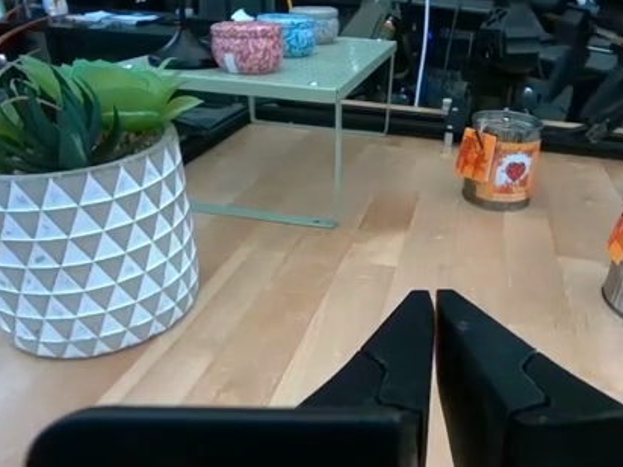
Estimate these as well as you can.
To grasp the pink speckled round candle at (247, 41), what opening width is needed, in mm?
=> approximately 42 mm
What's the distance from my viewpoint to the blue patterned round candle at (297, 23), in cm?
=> approximately 51.1 cm
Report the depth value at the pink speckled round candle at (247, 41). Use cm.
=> approximately 41.5 cm
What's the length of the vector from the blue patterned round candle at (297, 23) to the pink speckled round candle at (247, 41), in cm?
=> approximately 11.5 cm
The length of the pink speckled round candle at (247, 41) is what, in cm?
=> approximately 6.2 cm
